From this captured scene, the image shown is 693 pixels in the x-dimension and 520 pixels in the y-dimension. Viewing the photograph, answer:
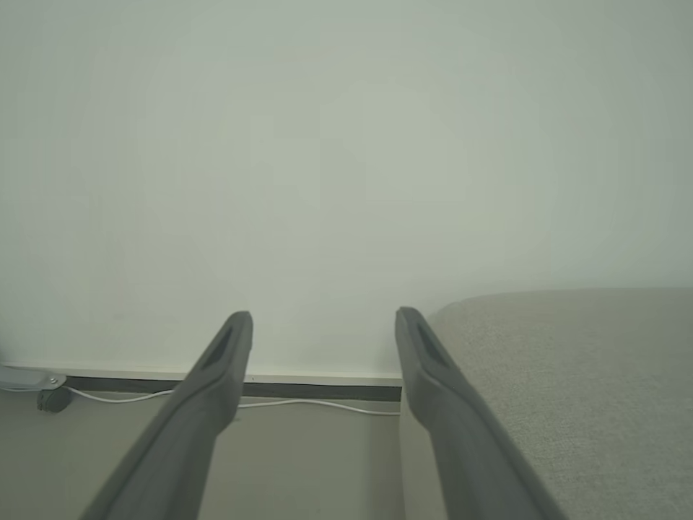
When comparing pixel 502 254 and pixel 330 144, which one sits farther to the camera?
pixel 502 254

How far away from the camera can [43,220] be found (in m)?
0.594

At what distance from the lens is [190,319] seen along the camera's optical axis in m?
0.682

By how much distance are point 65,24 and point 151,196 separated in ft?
0.803

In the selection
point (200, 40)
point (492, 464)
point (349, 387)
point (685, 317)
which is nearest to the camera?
point (492, 464)

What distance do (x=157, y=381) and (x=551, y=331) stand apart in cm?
77.5

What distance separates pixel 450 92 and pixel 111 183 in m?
0.528

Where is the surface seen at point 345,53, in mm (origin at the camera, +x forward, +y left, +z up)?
(466, 3, 259)

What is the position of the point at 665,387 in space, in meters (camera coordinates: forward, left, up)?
(0.280, -0.249, -0.099)

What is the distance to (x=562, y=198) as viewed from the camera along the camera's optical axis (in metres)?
0.538

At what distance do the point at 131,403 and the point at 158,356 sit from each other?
0.139 m

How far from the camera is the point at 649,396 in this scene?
27.5cm

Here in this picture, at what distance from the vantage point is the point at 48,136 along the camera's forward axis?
0.526m

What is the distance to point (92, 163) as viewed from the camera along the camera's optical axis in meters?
0.544

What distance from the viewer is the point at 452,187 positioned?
539 millimetres

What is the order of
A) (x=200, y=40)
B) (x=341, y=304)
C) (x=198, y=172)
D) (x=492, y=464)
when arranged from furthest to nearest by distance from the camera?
(x=341, y=304) > (x=198, y=172) > (x=200, y=40) > (x=492, y=464)

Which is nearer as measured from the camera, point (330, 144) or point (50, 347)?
point (330, 144)

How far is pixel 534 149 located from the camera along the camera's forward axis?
50.8cm

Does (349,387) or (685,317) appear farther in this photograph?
(349,387)

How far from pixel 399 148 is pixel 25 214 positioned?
2.145 ft

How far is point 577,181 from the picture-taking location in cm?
52.6

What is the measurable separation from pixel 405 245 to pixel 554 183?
22.3cm

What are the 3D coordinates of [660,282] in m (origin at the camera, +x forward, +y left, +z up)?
(0.592, -0.502, -0.036)
